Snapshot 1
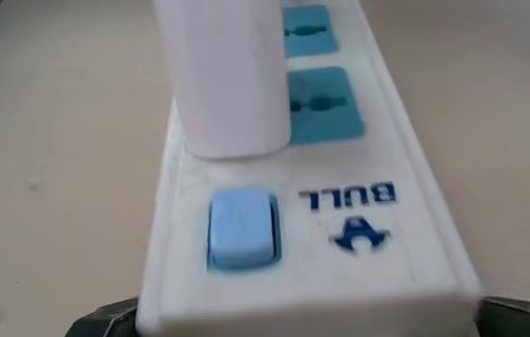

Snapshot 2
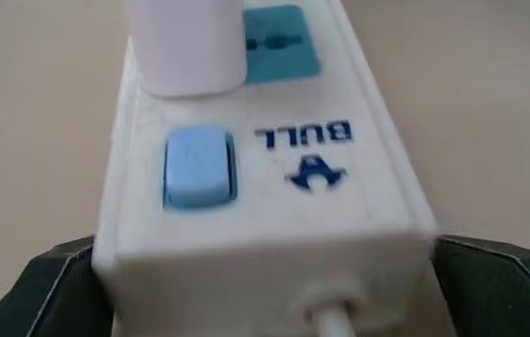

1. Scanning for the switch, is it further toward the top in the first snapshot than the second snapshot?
no
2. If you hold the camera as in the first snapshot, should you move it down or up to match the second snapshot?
down
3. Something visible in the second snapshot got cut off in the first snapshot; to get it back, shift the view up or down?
down
